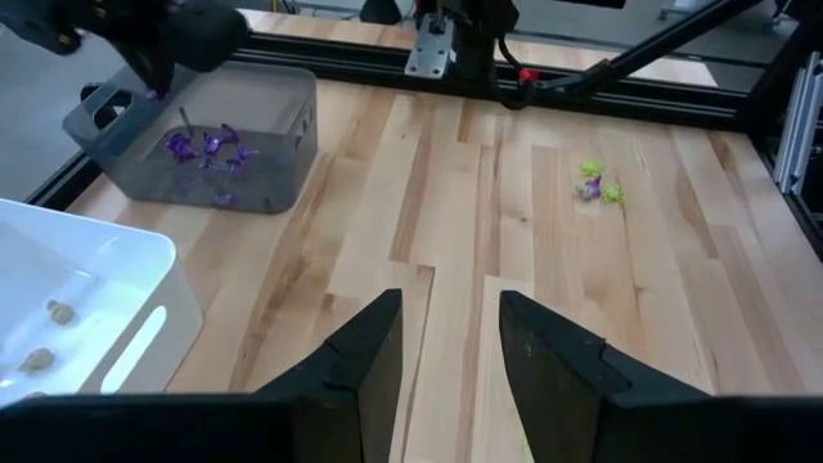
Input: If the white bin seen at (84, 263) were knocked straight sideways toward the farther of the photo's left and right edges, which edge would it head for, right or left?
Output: right
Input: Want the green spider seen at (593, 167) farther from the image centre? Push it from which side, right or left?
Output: left
